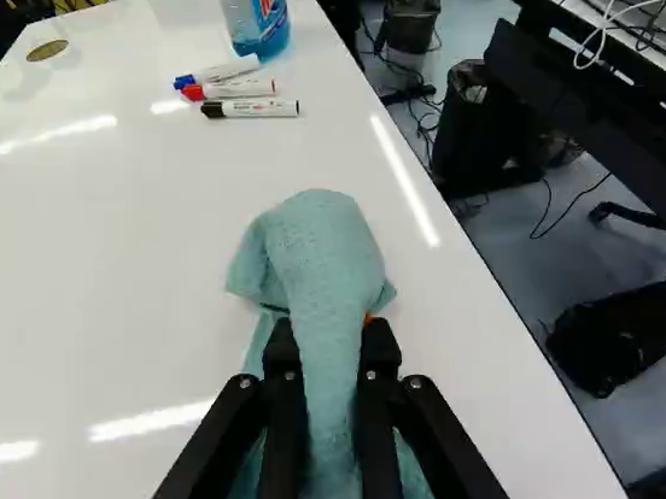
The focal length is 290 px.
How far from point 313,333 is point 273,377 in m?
0.026

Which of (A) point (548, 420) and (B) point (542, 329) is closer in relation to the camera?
(A) point (548, 420)

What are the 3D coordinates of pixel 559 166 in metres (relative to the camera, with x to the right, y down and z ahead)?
(1.047, -0.381, 1.353)

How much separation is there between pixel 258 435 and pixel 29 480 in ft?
0.548

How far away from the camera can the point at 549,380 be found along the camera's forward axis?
7.37 inches

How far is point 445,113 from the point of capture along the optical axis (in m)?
1.165

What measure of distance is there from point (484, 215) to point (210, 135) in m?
1.188

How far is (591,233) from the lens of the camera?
1158mm

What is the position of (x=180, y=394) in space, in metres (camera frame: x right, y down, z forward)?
(-0.102, 0.098, 0.187)

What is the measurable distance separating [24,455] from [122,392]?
66mm

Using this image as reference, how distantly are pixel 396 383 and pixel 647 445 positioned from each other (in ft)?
3.868

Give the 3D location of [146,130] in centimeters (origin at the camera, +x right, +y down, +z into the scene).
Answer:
(-22.6, -14.4, 35.1)

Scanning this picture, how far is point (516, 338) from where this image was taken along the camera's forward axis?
203 mm

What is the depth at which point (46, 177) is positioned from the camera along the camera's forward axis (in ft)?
1.025

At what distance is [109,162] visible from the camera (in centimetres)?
32.3

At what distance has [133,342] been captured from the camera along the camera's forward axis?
0.207 metres

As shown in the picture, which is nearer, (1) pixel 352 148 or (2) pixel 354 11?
(1) pixel 352 148

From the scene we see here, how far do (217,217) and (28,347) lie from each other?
0.567 feet

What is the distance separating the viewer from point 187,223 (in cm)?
26.9

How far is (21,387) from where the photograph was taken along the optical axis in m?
0.190

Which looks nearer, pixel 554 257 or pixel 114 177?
pixel 114 177

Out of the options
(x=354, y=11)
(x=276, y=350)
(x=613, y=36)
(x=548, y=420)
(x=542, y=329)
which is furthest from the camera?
(x=354, y=11)

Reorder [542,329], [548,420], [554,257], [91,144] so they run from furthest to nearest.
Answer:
[554,257]
[542,329]
[91,144]
[548,420]
